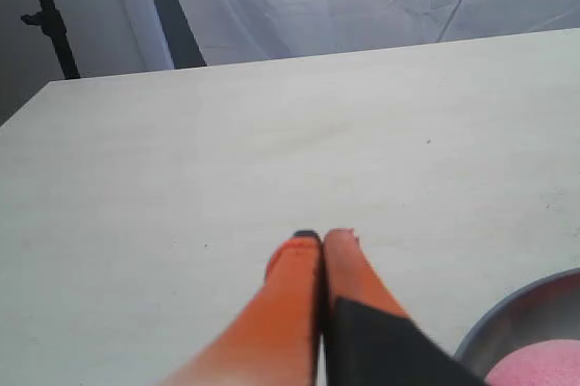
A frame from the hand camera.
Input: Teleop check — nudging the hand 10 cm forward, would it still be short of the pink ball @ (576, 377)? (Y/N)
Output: N
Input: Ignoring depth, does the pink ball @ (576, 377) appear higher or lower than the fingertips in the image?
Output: lower
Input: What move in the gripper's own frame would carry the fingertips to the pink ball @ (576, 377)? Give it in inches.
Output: 4.5 in right, 4.4 in down, 3.0 in forward
